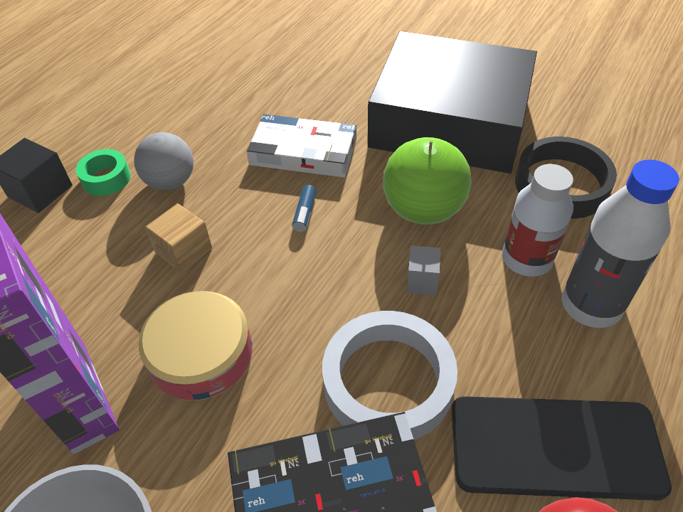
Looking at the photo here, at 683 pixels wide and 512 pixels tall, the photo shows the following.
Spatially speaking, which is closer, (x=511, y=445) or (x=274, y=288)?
(x=511, y=445)

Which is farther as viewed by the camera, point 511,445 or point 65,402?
point 511,445

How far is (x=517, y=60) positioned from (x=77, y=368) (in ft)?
1.71

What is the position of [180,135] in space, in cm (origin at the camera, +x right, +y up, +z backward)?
(-17.7, 13.2, -69.6)

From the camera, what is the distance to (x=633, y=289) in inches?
19.32

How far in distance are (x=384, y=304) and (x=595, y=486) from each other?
0.21 metres

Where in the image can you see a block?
(423, 270)

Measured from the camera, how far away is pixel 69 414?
434mm

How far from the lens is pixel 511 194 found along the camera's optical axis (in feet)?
2.06

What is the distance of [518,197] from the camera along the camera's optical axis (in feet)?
1.73

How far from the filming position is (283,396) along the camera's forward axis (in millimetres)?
495

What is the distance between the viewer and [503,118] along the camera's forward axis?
609mm

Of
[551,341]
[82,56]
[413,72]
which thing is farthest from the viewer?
[82,56]

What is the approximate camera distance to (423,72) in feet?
2.16

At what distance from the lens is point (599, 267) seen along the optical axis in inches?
18.84

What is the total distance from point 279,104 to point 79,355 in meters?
0.38

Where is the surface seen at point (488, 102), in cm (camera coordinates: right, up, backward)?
(14.5, 15.1, -62.4)

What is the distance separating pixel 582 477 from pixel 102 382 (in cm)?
36.8
